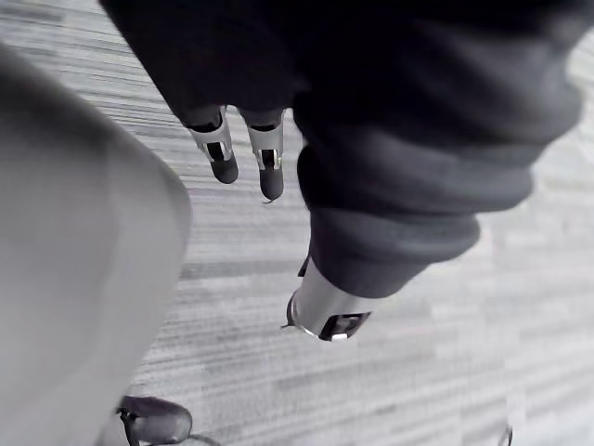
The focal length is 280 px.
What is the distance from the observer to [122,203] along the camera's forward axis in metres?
0.139

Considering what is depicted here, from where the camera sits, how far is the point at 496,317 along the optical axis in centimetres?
84.2

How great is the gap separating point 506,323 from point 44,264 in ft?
3.506

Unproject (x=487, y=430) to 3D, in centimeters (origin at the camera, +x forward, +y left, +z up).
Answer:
(81.3, -53.4, -57.4)

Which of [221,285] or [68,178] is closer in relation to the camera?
[68,178]

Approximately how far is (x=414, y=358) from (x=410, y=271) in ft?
2.467

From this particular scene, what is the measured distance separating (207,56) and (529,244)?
1.125 metres

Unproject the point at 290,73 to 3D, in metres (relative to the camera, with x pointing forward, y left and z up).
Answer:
(0.073, 0.004, 0.042)

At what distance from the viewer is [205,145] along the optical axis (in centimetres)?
16.4

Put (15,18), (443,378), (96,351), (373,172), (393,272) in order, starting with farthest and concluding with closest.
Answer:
1. (443,378)
2. (15,18)
3. (96,351)
4. (393,272)
5. (373,172)

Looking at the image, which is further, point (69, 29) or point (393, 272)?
point (69, 29)

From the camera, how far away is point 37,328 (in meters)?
0.102

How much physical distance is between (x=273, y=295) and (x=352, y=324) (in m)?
0.491

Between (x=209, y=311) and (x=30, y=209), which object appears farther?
(x=209, y=311)

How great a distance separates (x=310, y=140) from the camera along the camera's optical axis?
0.075 metres

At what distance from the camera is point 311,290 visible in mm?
121

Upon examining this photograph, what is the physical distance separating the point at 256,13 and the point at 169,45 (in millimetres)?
29

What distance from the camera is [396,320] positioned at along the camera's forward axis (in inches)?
28.31

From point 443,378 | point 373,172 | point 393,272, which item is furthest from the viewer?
point 443,378

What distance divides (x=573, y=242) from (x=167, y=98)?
134.5 cm

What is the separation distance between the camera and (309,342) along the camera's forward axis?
0.637 meters

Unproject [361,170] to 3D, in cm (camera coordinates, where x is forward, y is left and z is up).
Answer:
(6.7, -1.4, 1.5)

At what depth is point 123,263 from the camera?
5.46 inches
